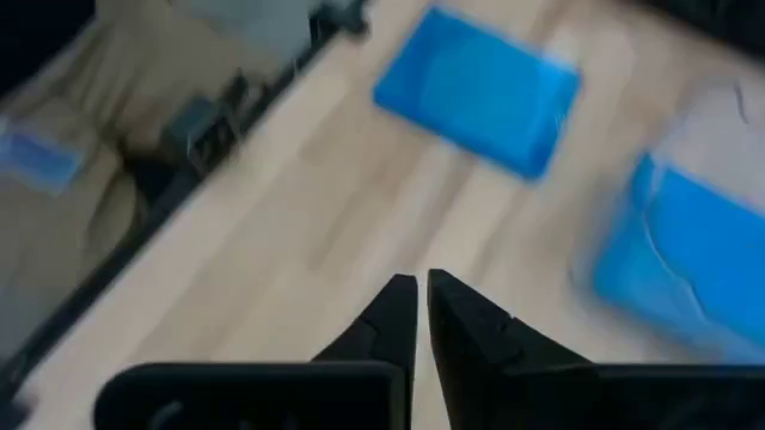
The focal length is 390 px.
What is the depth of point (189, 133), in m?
0.275
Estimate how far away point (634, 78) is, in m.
0.404
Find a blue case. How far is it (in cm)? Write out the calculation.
Position in the image: (469, 84)
Endpoints: (401, 51), (559, 129)
Span in pixels = √((559 - 401)² + (129 - 51)²) = 176 px
Actual span ≈ 16.7 cm
Distance from the camera = focal length × actual span / span in pixels = 390 × 16.7 / 176 = 37.0 cm
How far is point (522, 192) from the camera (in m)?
0.343
